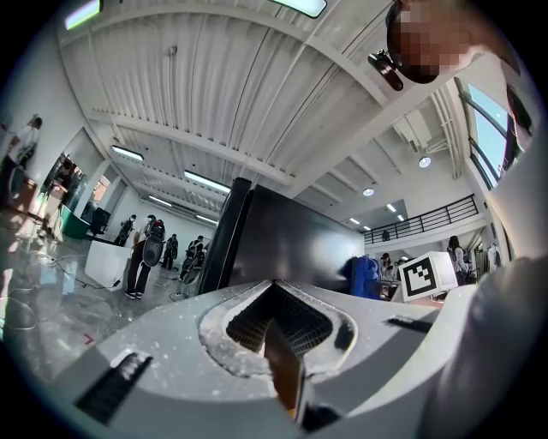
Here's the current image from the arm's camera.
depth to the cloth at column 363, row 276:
258 millimeters
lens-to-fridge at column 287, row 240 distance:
238 millimeters
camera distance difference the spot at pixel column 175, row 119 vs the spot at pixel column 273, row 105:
236 millimeters
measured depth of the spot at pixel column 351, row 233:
336 millimeters
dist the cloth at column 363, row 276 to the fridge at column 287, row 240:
216 millimeters
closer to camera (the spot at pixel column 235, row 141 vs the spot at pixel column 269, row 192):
The spot at pixel column 269, row 192
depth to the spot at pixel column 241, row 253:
193 millimeters
